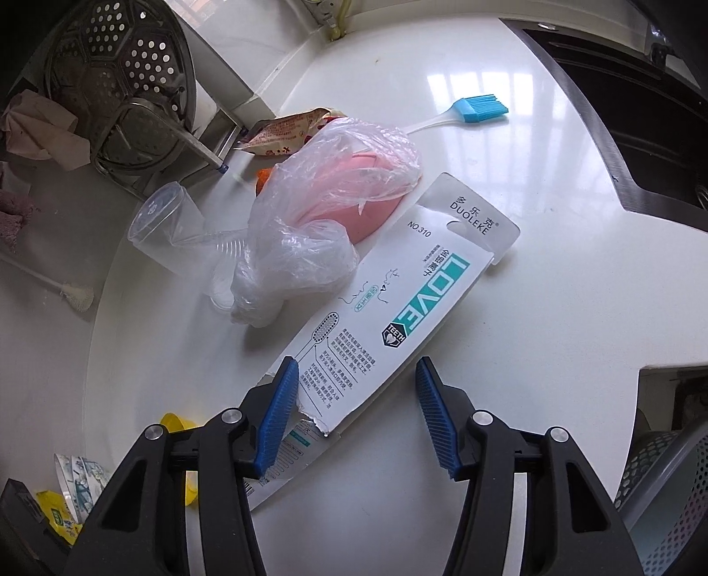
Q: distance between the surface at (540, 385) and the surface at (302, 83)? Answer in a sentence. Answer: The direct distance between the surface at (540, 385) and the surface at (302, 83) works out to 43.6 cm.
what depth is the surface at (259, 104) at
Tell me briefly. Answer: The surface at (259, 104) is at a depth of 25.8 cm.
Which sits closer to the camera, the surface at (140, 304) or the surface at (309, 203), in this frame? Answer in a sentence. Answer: Between the surface at (140, 304) and the surface at (309, 203), the one that comes first in depth is the surface at (309, 203).
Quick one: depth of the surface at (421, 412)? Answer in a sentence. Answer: The photo places the surface at (421, 412) at a depth of 11.9 cm.
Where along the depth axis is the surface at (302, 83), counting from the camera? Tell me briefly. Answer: The surface at (302, 83) sits 29.5 cm from the camera.
